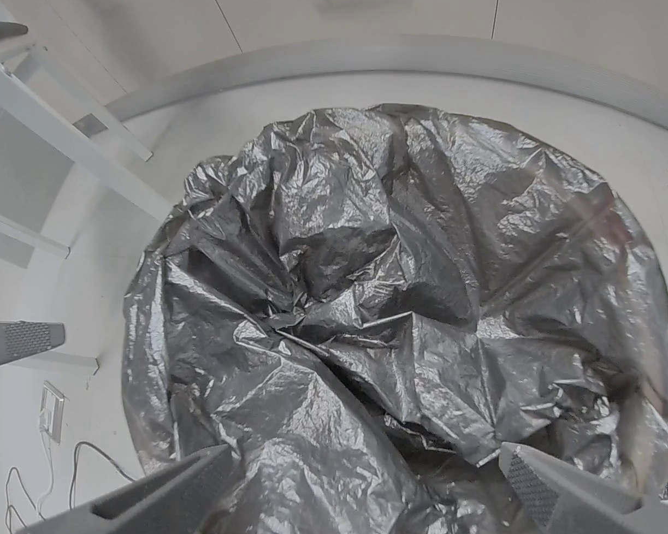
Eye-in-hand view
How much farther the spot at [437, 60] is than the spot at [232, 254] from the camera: thirty-five centimetres.
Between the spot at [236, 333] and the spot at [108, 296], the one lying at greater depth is the spot at [108, 296].
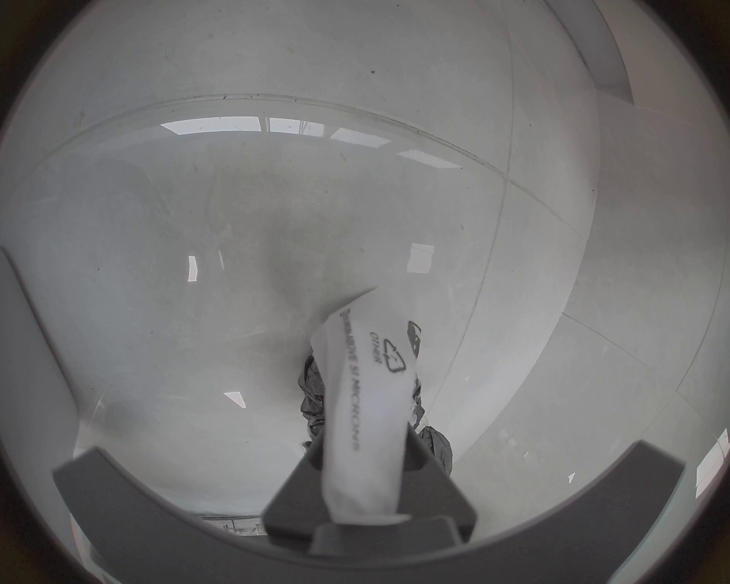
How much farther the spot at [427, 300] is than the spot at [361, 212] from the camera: five centimetres.
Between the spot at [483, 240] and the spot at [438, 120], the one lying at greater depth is the spot at [483, 240].
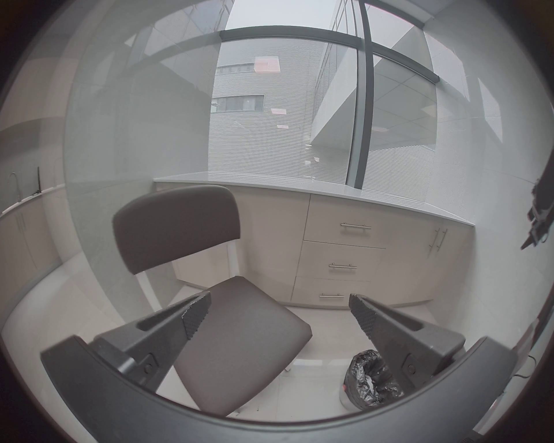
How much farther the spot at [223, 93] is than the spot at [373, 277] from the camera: forty-nine centimetres.
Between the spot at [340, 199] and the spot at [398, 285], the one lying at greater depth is the spot at [398, 285].
